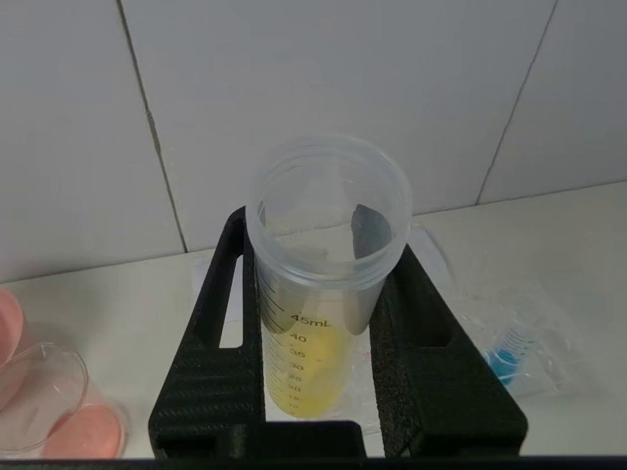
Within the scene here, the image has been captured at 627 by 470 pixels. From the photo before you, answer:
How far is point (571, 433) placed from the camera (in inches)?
15.55

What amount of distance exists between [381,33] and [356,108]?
7.6cm

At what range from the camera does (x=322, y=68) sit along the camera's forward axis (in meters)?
0.403

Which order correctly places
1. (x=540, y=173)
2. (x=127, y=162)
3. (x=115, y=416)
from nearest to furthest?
(x=115, y=416)
(x=127, y=162)
(x=540, y=173)

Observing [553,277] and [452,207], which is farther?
[452,207]

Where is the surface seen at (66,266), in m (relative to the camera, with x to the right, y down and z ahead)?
(-0.305, 0.039, 0.494)

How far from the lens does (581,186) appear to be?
0.630m

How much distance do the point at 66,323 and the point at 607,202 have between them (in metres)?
0.717

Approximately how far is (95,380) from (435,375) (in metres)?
0.428

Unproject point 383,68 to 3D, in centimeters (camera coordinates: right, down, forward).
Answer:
(6.8, -16.4, 42.0)

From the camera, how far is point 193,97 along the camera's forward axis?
0.389 meters

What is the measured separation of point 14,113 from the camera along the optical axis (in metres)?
0.351

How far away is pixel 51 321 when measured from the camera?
0.452 metres

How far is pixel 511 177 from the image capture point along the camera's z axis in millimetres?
578

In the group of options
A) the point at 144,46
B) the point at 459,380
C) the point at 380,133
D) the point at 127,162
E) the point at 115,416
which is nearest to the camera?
the point at 459,380

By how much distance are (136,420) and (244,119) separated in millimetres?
310

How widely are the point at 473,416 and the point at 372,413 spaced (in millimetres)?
352

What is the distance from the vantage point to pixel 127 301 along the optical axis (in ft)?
1.560

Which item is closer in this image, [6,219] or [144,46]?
[144,46]

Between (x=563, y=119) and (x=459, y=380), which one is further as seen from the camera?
(x=563, y=119)

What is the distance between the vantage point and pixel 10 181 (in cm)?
39.5

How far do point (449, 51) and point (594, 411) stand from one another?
36.5 centimetres

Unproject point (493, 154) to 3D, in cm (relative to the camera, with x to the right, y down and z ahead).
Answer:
(22.1, -10.0, 54.1)
